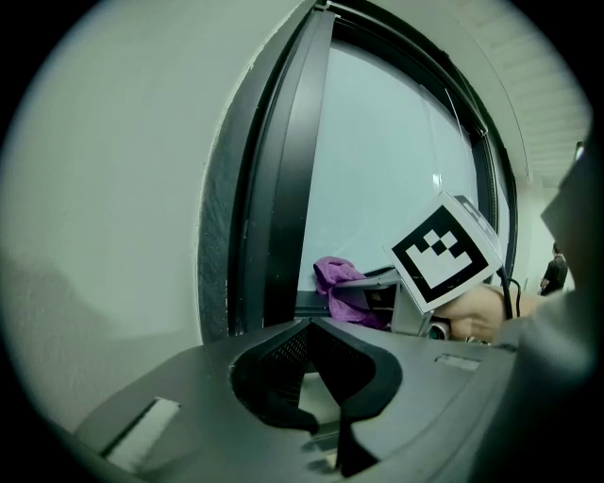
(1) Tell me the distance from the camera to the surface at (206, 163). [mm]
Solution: 111
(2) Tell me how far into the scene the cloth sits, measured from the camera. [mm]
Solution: 201
